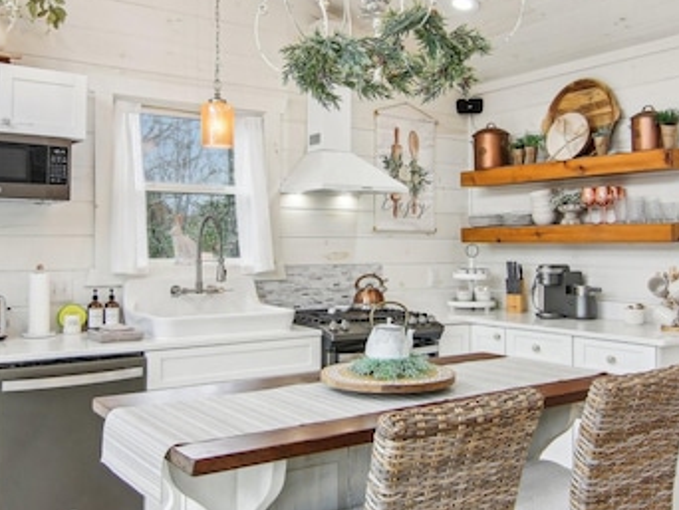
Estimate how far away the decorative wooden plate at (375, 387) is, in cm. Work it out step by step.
Endpoints: (319, 378), (454, 381)
True size ≈ 39.5 cm
Apparent size = √((454 − 319)² + (381 − 378)²) = 135 px
Focal length ≈ 730 px
Distance = focal length × true size ÷ apparent size = 730 × 39.5 ÷ 135 = 213.6 cm
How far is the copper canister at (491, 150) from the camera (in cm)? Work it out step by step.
Endpoints: (490, 124), (490, 169)
True size ≈ 30.0 cm
Apparent size = 169 − 124 = 45 px
Distance = focal length × true size ÷ apparent size = 730 × 30.0 ÷ 45 = 486.7 cm
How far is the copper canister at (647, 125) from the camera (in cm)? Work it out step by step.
Endpoints: (646, 105), (648, 151)
True size ≈ 24.0 cm
Apparent size = √((648 − 646)² + (151 − 105)²) = 46 px
Distance = focal length × true size ÷ apparent size = 730 × 24.0 ÷ 46 = 380.9 cm
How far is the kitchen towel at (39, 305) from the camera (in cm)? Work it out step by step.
Endpoints: (40, 264), (39, 337)
True size ≈ 33.9 cm
Apparent size = √((40 − 39)² + (337 − 264)²) = 73 px
Distance = focal length × true size ÷ apparent size = 730 × 33.9 ÷ 73 = 339.0 cm
